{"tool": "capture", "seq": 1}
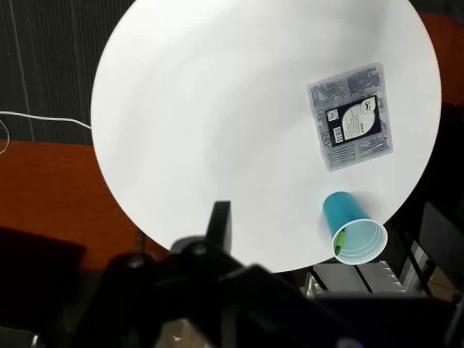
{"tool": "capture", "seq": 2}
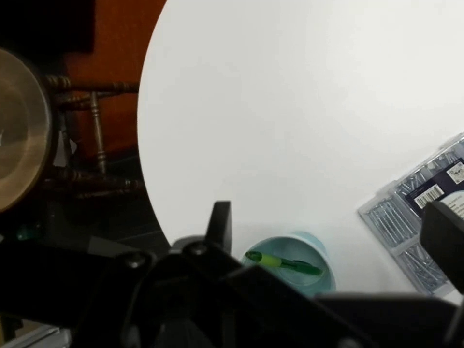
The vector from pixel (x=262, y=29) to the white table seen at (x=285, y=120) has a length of 4.6 inches.
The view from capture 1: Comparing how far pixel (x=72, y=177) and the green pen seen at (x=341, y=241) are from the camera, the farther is pixel (x=72, y=177).
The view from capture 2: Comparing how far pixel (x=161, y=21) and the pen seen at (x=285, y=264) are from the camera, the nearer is the pen seen at (x=285, y=264).
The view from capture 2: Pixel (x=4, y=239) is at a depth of 52.9 inches.
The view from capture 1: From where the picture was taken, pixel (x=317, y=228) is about 27.8 inches away.
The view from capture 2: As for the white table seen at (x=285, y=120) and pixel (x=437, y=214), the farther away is the white table seen at (x=285, y=120).
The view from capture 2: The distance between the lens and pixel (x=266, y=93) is 16.9 inches.
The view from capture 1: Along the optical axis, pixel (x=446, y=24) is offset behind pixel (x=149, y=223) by 20.7 inches.
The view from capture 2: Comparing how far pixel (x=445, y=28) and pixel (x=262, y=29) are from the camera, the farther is pixel (x=262, y=29).
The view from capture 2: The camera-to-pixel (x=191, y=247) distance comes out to 4.6 inches.
